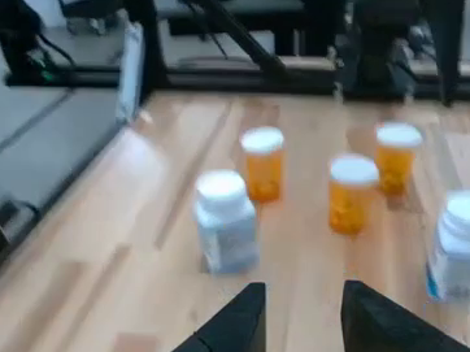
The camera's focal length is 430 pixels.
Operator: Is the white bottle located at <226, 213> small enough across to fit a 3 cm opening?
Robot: No.
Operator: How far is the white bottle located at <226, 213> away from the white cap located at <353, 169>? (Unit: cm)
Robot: 12.9 cm.
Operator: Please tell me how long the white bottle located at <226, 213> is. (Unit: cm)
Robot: 9.1 cm.
